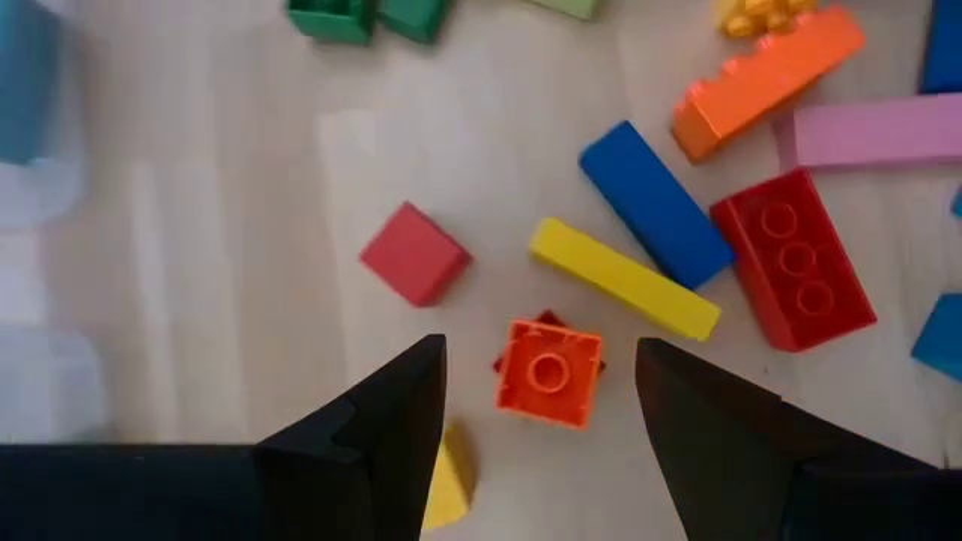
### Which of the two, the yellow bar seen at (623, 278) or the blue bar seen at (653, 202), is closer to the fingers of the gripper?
yellow bar

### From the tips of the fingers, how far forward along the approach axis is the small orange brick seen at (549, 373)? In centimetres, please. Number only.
5

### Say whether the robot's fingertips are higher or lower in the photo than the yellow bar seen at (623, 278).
lower

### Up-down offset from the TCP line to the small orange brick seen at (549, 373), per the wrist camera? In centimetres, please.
3 down

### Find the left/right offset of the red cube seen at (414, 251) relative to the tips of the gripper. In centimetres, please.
4 to the left

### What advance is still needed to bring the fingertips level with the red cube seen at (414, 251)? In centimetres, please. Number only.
8

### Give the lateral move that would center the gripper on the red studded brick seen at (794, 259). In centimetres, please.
11 to the right

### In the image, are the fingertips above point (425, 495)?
yes

